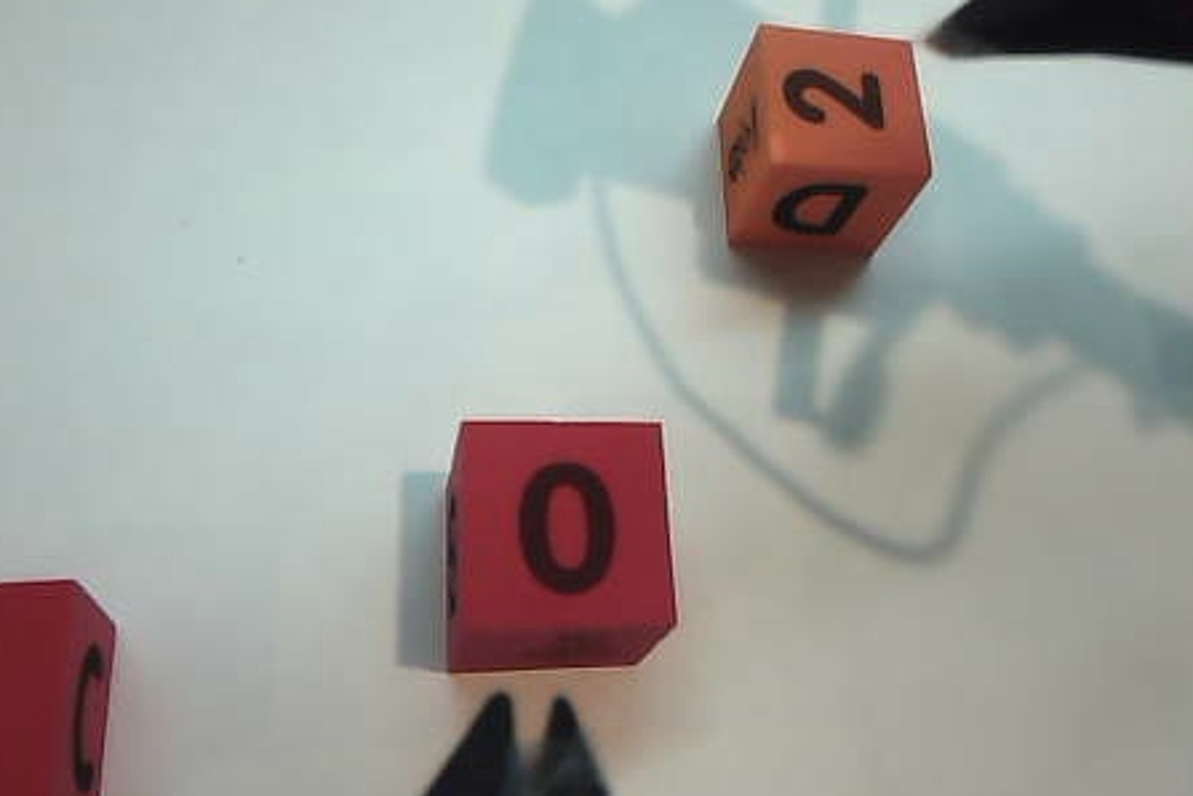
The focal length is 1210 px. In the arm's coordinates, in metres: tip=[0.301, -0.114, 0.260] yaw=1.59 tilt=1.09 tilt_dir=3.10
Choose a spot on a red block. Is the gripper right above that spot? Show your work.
Red block: pixel (559, 578)
Spot straight below the gripper: below the picture
Error right in the picture ≈ 0.012 m
Error up in the picture ≈ 0.073 m
Picture right, in the arm's axes = (cos(yaw), sin(yaw)) = (cos(1.59), sin(1.59)) = (-0.019, 1.000)
Picture up, in the arm's axes = (-sin(yaw), cos(yaw)) = (-1.000, -0.019)
Move = error right × picture right + error up × picture up = 0.012 × (-0.019, 1.000) + 0.073 × (-1.000, -0.019) = (-0.073, 0.011) m
Goal = tip + move = (0.301, -0.114) + (-0.073, 0.011) = (0.228, -0.103) m
Distance to move = √((-0.073)² + 0.011²) = 0.074 m
Lined up (within 0.02 m)? 0.074 ≥ 0.02, so no
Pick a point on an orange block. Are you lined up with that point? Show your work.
Orange block: pixel (820, 124)
Spot straight below the gripper: below the picture
Error right in the picture ≈ 0.081 m
Error up in the picture ≈ 0.212 m
Picture right, in the arm's axes = (cos(yaw), sin(yaw)) = (cos(1.59), sin(1.59)) = (-0.019, 1.000)
Picture up, in the arm's axes = (-sin(yaw), cos(yaw)) = (-1.000, -0.019)
Move = error right × picture right + error up × picture up = 0.081 × (-0.019, 1.000) + 0.212 × (-1.000, -0.019) = (-0.214, 0.077) m
Goal = tip + move = (0.301, -0.114) + (-0.214, 0.077) = (0.087, -0.037) m
Distance to move = √((-0.214)² + 0.077²) = 0.227 m
Lined up (within 0.02 m)? 0.227 ≥ 0.02, so no
